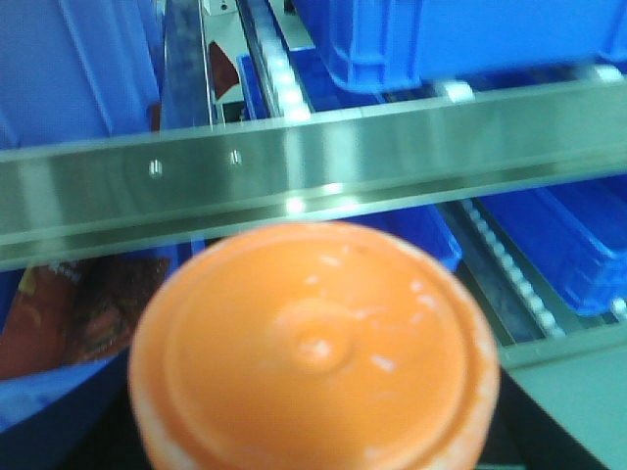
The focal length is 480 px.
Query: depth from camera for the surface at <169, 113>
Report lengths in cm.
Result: 37.0 cm
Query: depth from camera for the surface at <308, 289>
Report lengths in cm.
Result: 8.9 cm
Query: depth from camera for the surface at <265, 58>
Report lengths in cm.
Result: 49.5 cm
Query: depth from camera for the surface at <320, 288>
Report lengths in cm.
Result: 8.9 cm
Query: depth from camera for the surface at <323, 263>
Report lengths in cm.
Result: 9.2 cm
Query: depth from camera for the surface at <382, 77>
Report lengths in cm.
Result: 42.4 cm
